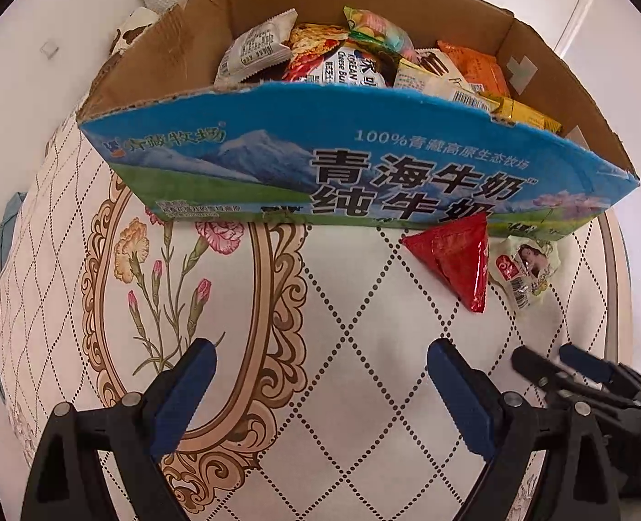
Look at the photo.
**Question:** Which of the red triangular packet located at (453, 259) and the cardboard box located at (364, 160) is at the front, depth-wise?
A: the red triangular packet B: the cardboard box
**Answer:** B

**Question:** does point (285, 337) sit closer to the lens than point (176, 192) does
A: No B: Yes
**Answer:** A

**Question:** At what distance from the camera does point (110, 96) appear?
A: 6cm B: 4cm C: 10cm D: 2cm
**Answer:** C

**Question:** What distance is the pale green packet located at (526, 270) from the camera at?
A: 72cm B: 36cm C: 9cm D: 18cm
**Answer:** D

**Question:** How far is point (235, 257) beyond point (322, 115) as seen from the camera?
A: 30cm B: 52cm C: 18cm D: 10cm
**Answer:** D

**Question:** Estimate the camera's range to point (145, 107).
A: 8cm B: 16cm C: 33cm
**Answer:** A

